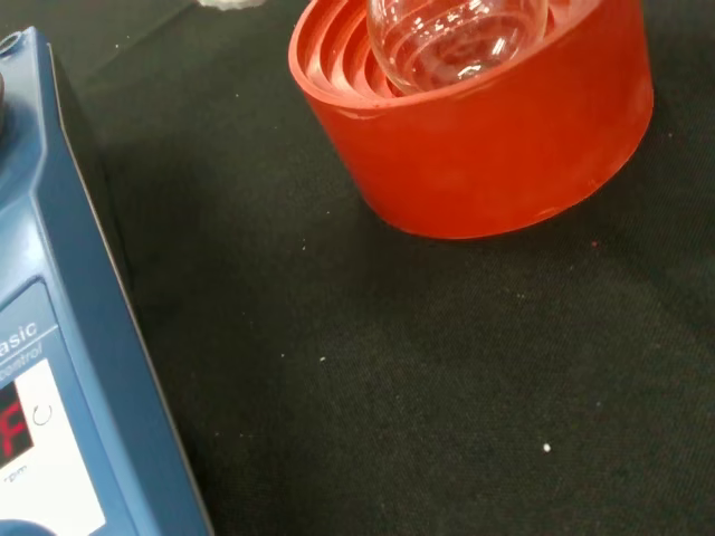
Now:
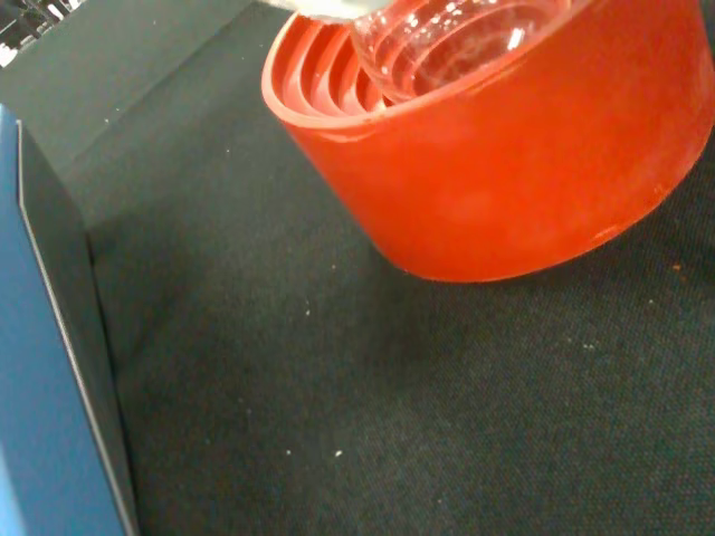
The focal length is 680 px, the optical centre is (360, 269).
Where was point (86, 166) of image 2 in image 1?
[97, 89]
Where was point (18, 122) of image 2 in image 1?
[48, 45]
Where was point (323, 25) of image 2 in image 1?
[344, 4]
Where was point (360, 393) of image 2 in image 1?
[343, 315]
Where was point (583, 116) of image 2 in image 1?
[540, 123]
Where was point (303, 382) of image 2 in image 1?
[297, 303]
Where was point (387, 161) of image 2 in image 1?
[387, 137]
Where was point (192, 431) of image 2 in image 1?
[201, 333]
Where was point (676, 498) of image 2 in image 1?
[564, 405]
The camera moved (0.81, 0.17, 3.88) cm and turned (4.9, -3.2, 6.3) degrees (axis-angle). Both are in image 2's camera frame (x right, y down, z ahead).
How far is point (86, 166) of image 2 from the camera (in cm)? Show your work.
Match in image 1: (97, 89)
Lens distortion: small
Corrected for the turn = (97, 89) rotated by (-4.9, 3.2, -6.3) degrees = (129, 179)
Parallax in x = 129 - 86 = 43 px
Pixels from centre = 129 - 360 = -231 px
Depth = (focal length * move right - pixels from centre * move ahead) / parallax = (680 * 0.81 - (-231) * 3.88) / 43 = (550.8 - (-896.28)) / 43 = 1447.08 / 43 = 33.7 cm
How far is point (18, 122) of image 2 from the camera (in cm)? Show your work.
Match in image 1: (48, 45)
Lens distortion: small
Corrected for the turn = (48, 45) rotated by (-4.9, 3.2, -6.3) degrees = (81, 144)
Parallax in x = 81 - 18 = 63 px
Pixels from centre = 81 - 360 = -279 px
Depth = (focal length * move right - pixels from centre * move ahead) / parallax = (680 * 0.81 - (-279) * 3.88) / 63 = (550.8 - (-1082.52)) / 63 = 1633.32 / 63 = 25.9 cm
